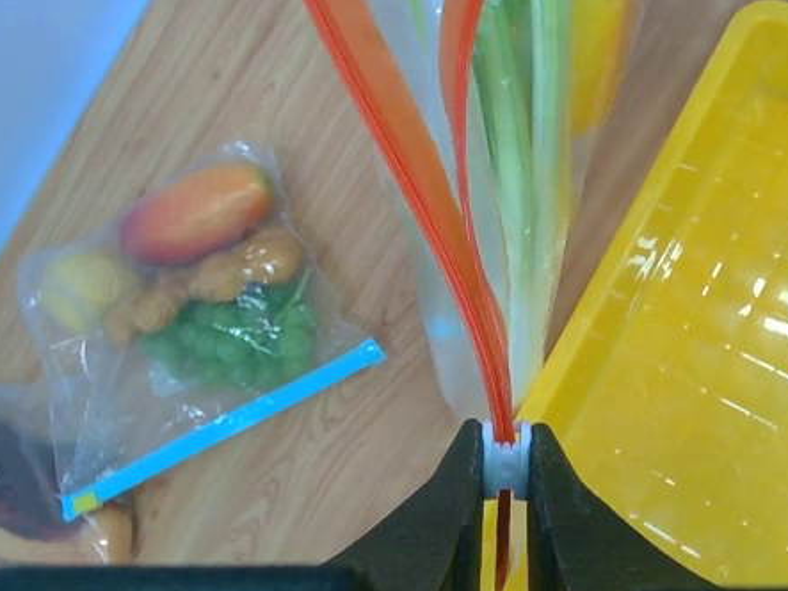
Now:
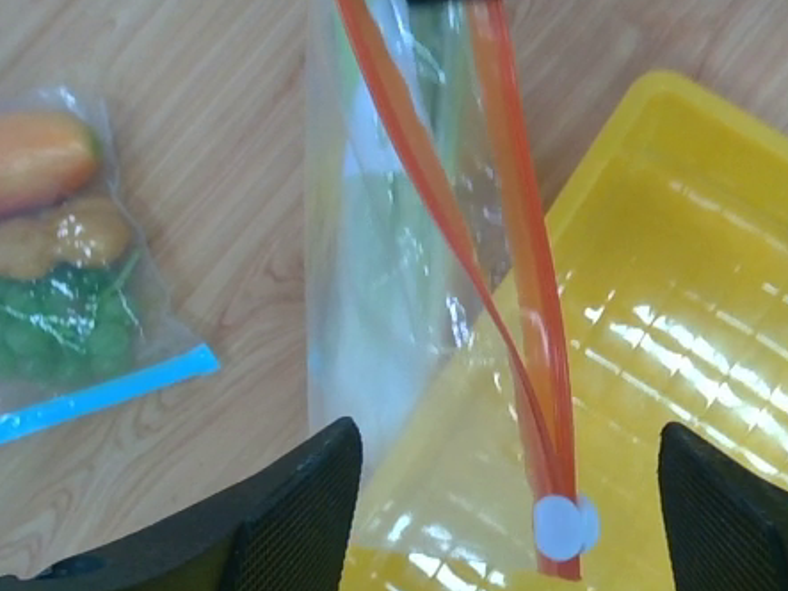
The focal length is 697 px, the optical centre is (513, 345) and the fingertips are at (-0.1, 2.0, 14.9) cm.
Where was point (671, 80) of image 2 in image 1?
[772, 8]
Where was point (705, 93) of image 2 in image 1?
out of view
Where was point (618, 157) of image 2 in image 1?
[723, 95]
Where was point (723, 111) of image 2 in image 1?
out of view
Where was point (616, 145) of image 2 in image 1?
[718, 82]
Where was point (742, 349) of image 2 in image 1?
out of view
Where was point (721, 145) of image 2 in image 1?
out of view
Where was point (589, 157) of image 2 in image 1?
[692, 100]
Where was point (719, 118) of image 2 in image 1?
out of view
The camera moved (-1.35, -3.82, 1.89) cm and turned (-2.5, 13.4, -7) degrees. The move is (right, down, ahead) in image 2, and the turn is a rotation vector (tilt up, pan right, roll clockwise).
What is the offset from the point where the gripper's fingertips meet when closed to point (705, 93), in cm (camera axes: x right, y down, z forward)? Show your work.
Match in image 1: out of view, so can't triangulate
Estimated depth ≈ 33.9 cm
Right of the camera = (x − centre x) × depth / focal length = (705 − 513) × 33.9 / 697 = 9.3 cm
Down from the camera = (y − centre y) × depth / focal length = (93 − 345) × 33.9 / 697 = -12.3 cm
From the fingertips = (right, down, depth) − fingertips = (9.3, -12.3, 33.9) − (-0.1, 2.0, 14.9) = (9.4, -14.3, 19.0) cm
Would the fingertips close on that exact spot? no
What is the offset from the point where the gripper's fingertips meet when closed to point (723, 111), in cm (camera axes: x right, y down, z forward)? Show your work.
Match in image 1: out of view, so can't triangulate
Estimated depth ≈ 33.8 cm
Right of the camera = (x − centre x) × depth / focal length = (723 − 513) × 33.8 / 697 = 10.2 cm
Down from the camera = (y − centre y) × depth / focal length = (111 − 345) × 33.8 / 697 = -11.3 cm
From the fingertips = (right, down, depth) − fingertips = (10.2, -11.3, 33.8) − (-0.1, 2.0, 14.9) = (10.3, -13.3, 18.9) cm
Would the fingertips close on that exact spot? no
